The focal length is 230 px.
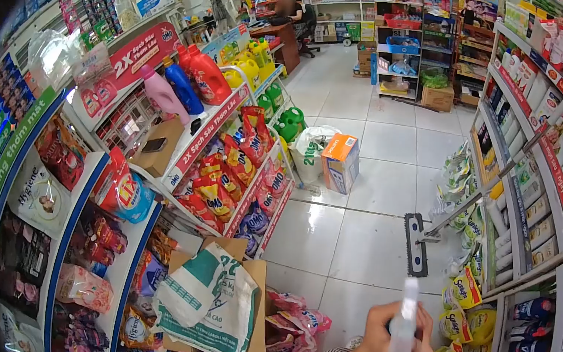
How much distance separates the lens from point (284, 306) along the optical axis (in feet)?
3.55

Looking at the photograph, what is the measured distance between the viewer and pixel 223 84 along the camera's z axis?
1.00 meters

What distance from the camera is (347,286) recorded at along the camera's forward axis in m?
1.23

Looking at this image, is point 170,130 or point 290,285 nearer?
point 170,130

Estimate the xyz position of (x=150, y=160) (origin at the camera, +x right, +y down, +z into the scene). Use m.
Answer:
(-0.574, -0.076, 0.875)

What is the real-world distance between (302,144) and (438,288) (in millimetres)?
1386

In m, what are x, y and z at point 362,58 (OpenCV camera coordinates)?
(1.020, -1.595, 2.629)

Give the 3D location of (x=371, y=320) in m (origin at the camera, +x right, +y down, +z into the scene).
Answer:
(0.109, 0.183, 0.230)

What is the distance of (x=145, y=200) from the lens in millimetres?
811

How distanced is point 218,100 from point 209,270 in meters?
0.77

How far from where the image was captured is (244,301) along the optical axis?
0.75 metres

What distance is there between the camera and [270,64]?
4.972ft

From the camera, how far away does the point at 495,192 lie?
79.6 centimetres

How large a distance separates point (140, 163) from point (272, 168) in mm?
839

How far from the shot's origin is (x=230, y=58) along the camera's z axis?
55.73 inches

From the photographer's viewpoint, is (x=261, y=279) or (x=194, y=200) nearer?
(x=261, y=279)

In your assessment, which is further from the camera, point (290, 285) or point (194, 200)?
point (290, 285)

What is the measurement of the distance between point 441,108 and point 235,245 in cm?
228.9

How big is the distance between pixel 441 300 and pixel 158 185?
157.2cm

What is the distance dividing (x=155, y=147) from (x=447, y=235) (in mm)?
1799

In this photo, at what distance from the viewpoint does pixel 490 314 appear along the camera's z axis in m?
0.59
